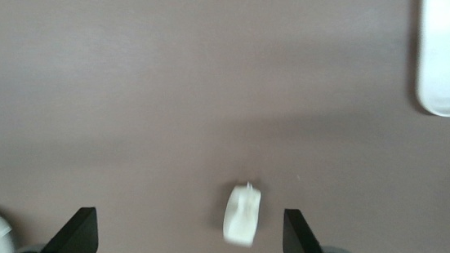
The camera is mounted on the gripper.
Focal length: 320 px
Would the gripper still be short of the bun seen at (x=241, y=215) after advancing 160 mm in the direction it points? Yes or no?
yes

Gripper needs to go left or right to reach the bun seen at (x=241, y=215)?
right

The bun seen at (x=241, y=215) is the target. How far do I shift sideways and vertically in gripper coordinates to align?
right 47 mm; down 82 mm

